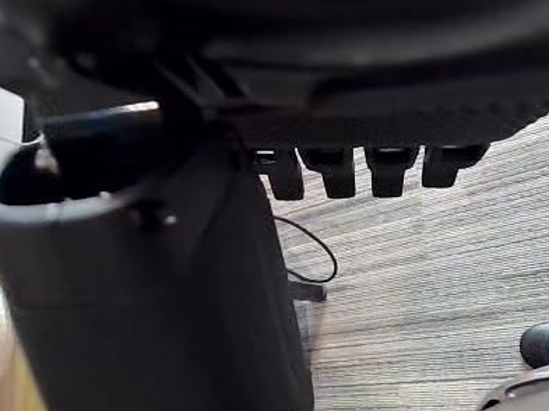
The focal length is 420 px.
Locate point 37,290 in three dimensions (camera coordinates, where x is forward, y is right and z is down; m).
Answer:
(0.043, -0.022, 0.008)

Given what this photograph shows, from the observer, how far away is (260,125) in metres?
0.061

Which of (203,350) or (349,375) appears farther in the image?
(349,375)

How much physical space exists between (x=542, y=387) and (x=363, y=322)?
528mm

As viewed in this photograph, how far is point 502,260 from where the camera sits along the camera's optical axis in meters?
0.540

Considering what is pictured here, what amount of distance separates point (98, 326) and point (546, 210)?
611 mm

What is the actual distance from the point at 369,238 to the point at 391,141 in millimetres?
625

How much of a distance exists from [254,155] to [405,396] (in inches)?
24.09

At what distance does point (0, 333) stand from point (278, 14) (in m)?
0.341

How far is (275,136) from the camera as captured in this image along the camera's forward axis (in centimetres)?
6.5

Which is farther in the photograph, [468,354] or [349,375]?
[349,375]

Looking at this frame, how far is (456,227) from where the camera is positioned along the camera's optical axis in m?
0.591

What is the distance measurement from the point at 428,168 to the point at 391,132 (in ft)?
0.180

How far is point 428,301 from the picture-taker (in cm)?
58.8

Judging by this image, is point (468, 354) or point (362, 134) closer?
point (362, 134)

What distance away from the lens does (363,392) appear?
61.4 cm

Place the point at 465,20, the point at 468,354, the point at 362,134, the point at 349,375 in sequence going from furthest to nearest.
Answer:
1. the point at 349,375
2. the point at 468,354
3. the point at 362,134
4. the point at 465,20

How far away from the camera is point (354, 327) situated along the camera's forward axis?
25.65 inches

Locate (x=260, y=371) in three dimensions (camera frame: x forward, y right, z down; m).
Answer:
(0.053, -0.002, 0.021)

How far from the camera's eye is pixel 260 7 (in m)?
0.045

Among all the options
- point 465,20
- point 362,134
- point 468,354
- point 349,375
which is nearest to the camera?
point 465,20

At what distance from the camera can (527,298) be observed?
50.8 centimetres

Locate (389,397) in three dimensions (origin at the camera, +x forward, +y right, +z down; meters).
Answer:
(0.588, 0.170, 0.289)
